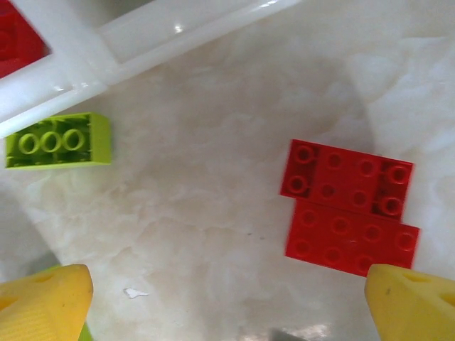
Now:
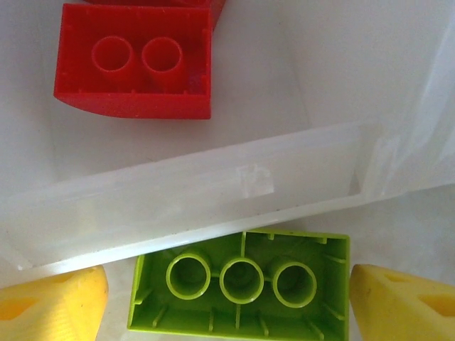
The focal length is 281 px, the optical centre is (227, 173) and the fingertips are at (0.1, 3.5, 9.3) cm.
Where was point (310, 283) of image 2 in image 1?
[80, 138]
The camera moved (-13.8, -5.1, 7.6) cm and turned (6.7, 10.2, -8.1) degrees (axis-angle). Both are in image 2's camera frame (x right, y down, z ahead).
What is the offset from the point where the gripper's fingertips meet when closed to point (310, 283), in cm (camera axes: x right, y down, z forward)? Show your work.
Same point in image 1: (80, 138)
Lens distortion: small
Corrected for the turn = (80, 138) rotated by (-6.7, -10.2, 8.1) degrees = (17, 143)
Shift in x = 17 - 310 = -293 px
Pixels from centre = 17 - 227 = -210 px
Depth = (focal length * move right - pixels from centre * move ahead) / shift = (281 * (-13.8) - (-210) * 7.6) / (-293) = (-3877.8 - (-1596)) / (-293) = -2281.8 / (-293) = 7.8 cm
Right of the camera = (x - centre x) * depth / focal length = (310 - 227) * 7.8 / 281 = 2.3 cm
Down from the camera = (y - centre y) * depth / focal length = (283 - 173) * 7.8 / 281 = 3.1 cm
From the fingertips = (right, down, depth) - fingertips = (2.3, 3.1, 7.8) - (0.1, 3.5, 9.3) = (2.2, -0.4, -1.5) cm
Would the fingertips close on that exact spot? maybe
